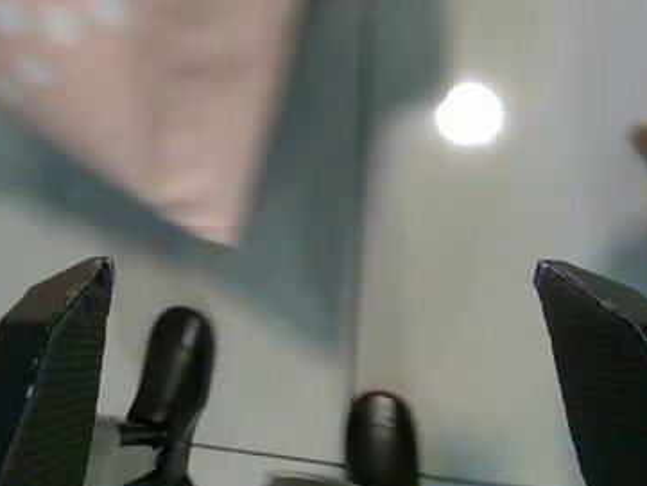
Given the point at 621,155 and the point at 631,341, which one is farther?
the point at 621,155

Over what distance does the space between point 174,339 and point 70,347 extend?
25.26 inches

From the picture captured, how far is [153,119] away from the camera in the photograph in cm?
29.1

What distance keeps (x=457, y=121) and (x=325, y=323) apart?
231 millimetres

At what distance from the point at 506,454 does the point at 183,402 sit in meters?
0.299

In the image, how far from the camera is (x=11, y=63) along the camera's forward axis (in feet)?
0.915

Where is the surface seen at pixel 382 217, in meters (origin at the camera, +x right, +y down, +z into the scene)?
(0.055, -0.025, 0.704)

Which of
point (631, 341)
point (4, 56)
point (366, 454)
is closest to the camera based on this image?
point (631, 341)

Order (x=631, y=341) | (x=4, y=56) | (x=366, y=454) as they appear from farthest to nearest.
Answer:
1. (x=366, y=454)
2. (x=4, y=56)
3. (x=631, y=341)

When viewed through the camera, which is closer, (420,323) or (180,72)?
(180,72)

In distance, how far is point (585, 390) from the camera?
0.336 ft

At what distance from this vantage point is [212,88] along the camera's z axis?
30.4 cm

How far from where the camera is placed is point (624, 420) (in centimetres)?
9.2

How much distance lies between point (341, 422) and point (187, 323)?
0.176 meters

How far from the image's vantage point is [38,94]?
11.19 inches

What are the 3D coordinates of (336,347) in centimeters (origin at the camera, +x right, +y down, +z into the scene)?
(1.1, 9.8, 70.9)

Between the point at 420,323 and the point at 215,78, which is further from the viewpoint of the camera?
the point at 420,323

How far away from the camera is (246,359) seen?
72.7cm

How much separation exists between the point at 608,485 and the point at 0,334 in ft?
0.250

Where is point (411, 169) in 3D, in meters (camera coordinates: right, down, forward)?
(0.083, -0.071, 0.702)

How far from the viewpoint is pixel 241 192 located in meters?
0.320

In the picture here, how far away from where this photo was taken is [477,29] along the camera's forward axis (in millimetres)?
709

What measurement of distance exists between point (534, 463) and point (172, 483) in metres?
0.334
